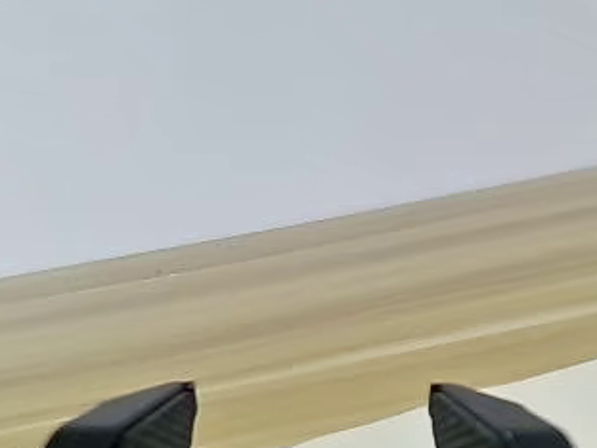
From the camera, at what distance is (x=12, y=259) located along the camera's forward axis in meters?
0.537

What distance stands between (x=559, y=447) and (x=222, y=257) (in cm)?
44.4

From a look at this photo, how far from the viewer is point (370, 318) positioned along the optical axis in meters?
0.343

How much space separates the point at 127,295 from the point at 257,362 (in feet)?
0.578

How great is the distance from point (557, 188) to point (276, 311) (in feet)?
1.054

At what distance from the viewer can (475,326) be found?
1.035 ft

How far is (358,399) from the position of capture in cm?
26.0

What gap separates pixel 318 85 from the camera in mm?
548

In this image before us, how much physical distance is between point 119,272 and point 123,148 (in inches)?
4.46

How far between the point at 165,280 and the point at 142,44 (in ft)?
0.656

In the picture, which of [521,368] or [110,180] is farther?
[110,180]

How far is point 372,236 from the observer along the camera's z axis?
0.497 metres

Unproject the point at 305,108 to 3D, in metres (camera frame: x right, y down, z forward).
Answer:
(0.006, -0.102, 0.551)

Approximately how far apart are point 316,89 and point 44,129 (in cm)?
23.9

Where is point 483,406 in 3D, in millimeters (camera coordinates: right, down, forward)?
(26, 26, 79)

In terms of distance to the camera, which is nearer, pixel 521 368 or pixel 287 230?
pixel 521 368

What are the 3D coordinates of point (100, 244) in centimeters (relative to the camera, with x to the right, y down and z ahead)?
(-18.4, 2.0, 54.3)

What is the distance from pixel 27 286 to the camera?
50.0 centimetres

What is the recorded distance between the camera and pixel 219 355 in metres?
0.323

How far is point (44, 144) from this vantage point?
0.526 meters

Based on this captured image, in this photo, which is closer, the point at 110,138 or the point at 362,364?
the point at 362,364
